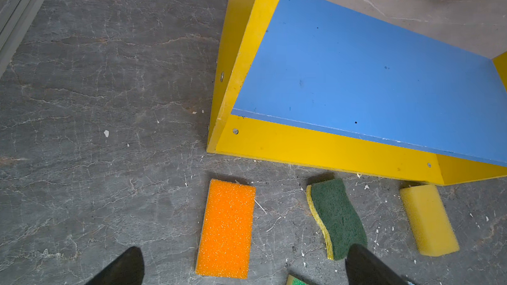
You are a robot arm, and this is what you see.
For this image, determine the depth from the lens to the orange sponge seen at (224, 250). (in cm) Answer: 27.9 cm
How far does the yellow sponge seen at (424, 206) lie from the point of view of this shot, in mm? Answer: 386 mm
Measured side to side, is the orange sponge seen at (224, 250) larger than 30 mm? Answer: yep
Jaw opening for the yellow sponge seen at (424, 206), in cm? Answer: 6.9 cm
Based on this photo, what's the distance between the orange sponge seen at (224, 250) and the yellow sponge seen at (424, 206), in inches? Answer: 14.7 in
